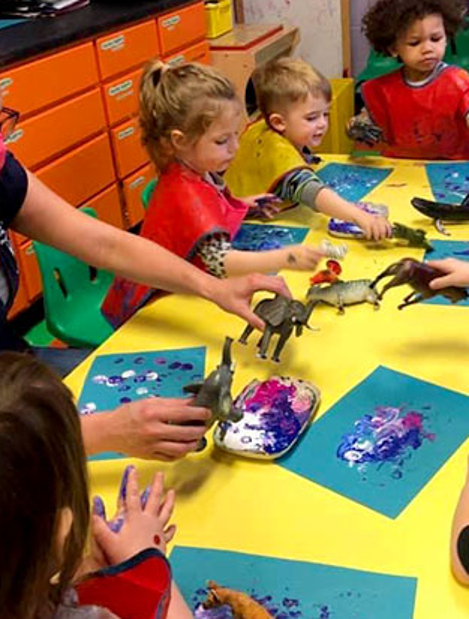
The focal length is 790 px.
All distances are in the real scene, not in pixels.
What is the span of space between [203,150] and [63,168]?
58.1 inches

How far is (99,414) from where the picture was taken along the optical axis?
1082mm

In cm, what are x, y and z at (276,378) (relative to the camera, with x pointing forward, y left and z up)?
(126, -7, -11)

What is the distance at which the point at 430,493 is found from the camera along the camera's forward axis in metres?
1.01

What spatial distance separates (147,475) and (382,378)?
0.40m

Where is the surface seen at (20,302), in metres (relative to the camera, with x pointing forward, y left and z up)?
(2.85, 0.77, 0.03)

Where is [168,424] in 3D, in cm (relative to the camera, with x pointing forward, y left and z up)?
(103, 9, -15)

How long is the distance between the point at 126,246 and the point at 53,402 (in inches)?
35.5

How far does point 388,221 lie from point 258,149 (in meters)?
0.49

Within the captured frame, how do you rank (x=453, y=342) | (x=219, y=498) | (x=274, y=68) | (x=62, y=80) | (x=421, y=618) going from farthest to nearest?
(x=62, y=80)
(x=274, y=68)
(x=453, y=342)
(x=219, y=498)
(x=421, y=618)

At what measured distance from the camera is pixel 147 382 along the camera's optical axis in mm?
1303

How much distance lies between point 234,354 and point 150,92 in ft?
2.25

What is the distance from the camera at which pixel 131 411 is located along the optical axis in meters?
1.05

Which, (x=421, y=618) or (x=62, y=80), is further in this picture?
(x=62, y=80)

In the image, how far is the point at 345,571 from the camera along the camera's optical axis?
91 cm

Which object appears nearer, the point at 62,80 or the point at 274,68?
the point at 274,68

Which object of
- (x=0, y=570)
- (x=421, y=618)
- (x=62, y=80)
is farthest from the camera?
(x=62, y=80)

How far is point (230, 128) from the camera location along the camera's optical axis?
169 cm

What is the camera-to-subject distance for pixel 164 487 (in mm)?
1065

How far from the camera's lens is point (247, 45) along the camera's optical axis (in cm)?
386

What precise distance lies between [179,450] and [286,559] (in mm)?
199

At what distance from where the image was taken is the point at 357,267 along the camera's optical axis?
162cm

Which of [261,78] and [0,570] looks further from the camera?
[261,78]
